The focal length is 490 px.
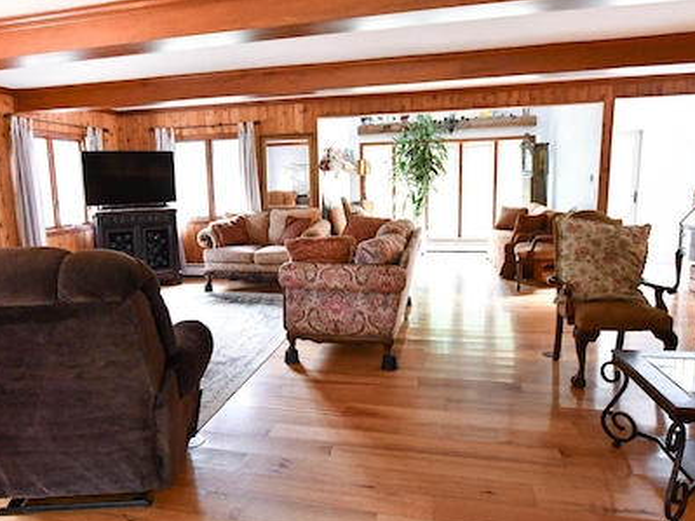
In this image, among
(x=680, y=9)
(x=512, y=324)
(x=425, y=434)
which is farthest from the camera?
(x=512, y=324)

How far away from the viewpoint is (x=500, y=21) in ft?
12.3

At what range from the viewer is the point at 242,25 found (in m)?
2.83

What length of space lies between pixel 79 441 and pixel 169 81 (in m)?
4.47

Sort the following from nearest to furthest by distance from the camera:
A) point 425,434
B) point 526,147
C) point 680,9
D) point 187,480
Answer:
point 187,480
point 425,434
point 680,9
point 526,147

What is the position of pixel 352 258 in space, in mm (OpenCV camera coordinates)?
(20, -15, 3733)

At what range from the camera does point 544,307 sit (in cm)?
535

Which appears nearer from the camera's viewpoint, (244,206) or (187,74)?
(187,74)

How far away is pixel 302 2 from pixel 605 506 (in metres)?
2.87

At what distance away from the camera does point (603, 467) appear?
8.06ft

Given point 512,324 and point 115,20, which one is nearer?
point 115,20

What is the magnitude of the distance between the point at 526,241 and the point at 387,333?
366 cm

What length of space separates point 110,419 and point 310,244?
208 centimetres

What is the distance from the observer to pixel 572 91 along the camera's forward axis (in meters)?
6.28

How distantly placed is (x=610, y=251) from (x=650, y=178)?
18.2 feet

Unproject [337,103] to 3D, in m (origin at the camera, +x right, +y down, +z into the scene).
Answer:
(-0.18, -2.15, 6.76)

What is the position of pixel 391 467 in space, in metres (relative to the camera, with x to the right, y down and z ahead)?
(0.19, 0.99, 2.40)

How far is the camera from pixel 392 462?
244 centimetres

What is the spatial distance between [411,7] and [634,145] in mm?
6945

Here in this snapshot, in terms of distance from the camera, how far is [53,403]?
5.89 feet

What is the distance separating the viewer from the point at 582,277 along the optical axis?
3571 mm

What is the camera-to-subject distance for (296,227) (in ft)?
20.6

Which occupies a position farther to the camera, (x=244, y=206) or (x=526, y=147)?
(x=526, y=147)
